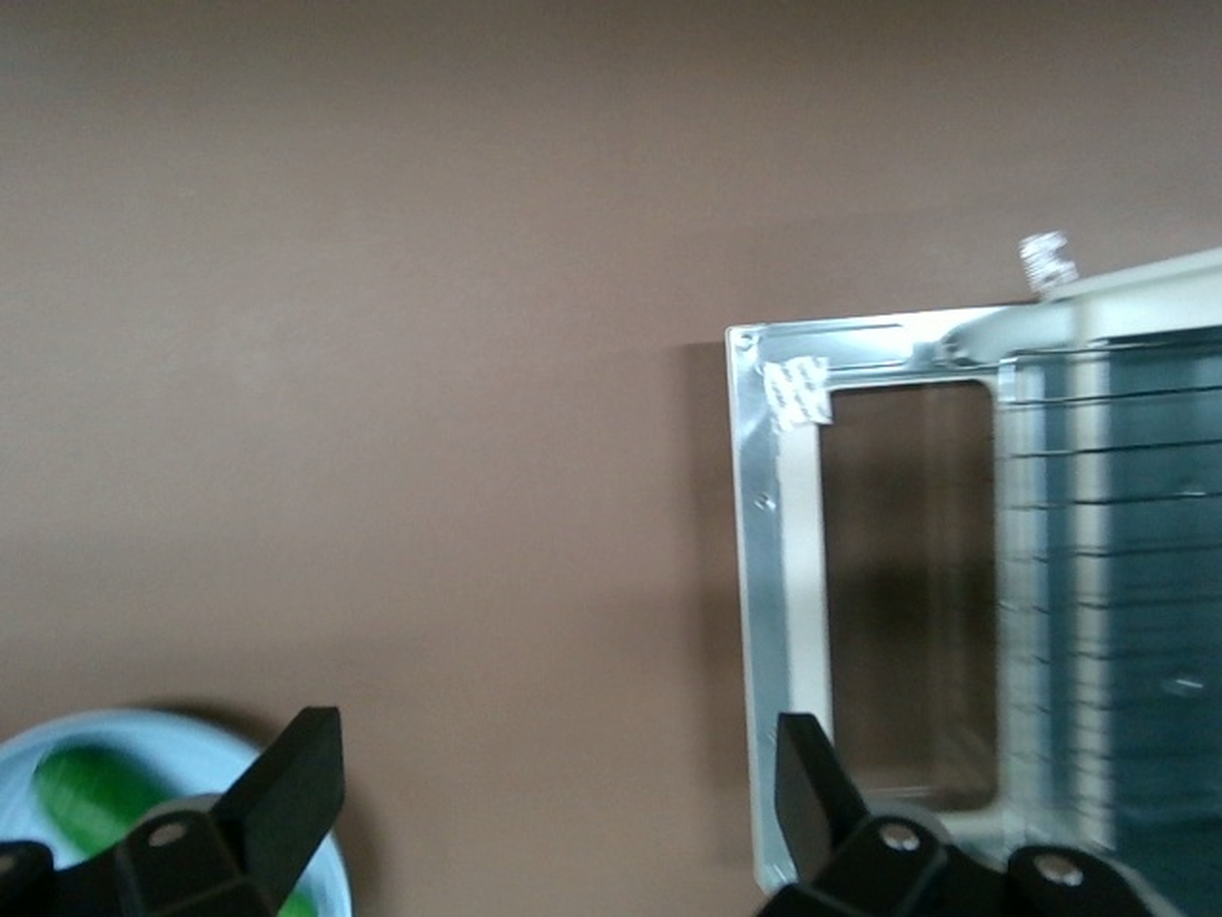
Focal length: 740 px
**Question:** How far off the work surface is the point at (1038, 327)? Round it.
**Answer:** 0.04 meters.

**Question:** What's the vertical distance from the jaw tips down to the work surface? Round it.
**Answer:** 0.24 meters.

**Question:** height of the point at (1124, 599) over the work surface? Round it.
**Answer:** 0.06 meters.

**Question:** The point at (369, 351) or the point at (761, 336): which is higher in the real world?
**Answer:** The point at (761, 336).

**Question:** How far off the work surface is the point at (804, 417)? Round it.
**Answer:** 0.02 meters.

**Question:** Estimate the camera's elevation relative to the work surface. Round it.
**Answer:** 0.39 meters.

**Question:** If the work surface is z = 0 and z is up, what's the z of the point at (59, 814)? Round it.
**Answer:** 0.03 meters.

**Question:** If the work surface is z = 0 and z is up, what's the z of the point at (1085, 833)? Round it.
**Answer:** 0.05 meters.

